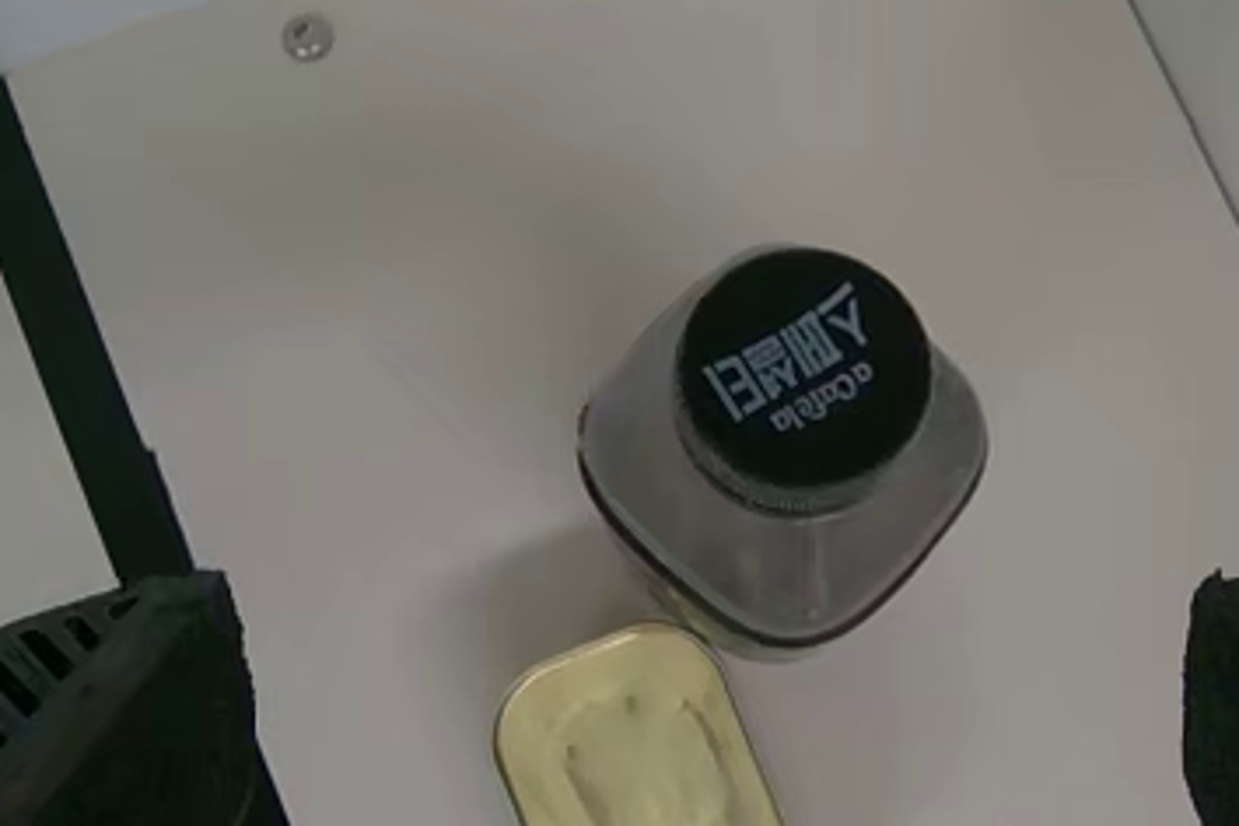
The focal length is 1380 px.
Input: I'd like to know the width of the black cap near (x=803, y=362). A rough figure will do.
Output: 4 centimeters
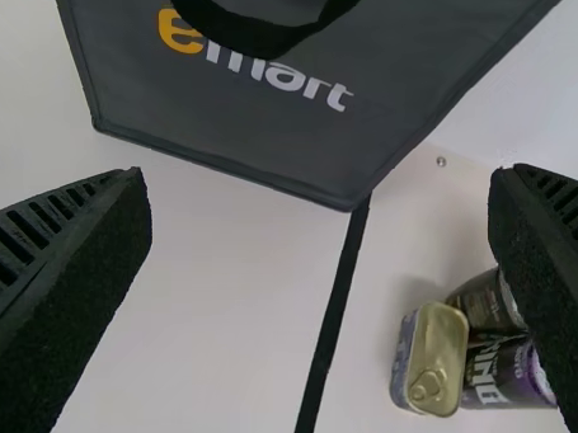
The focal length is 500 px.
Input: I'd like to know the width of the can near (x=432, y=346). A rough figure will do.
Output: 7 centimeters
